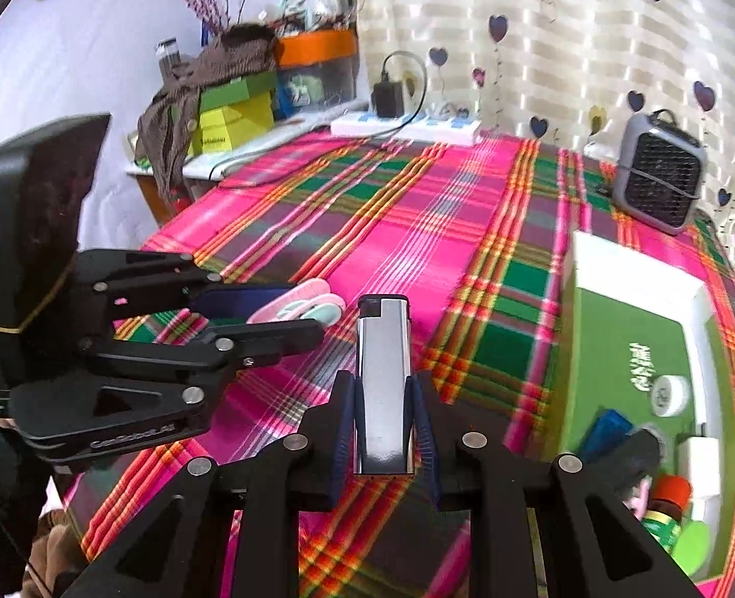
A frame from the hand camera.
[INFO] depth order the cloth @ (170,106) vs the silver lighter @ (384,366) - farther: cloth
[INFO] farthest of the surface at (537,74) and the surface at (190,378): surface at (537,74)
[INFO] range delta the surface at (563,159) minus the surface at (534,267) (centimeters): 15.1
[INFO] deeper object, the surface at (432,304) vs the surface at (164,423): surface at (432,304)
[INFO] depth of the surface at (562,267) (centimeters): 23.6
[INFO] true distance the surface at (537,74) to the surface at (563,159) (centimeters): 23.0
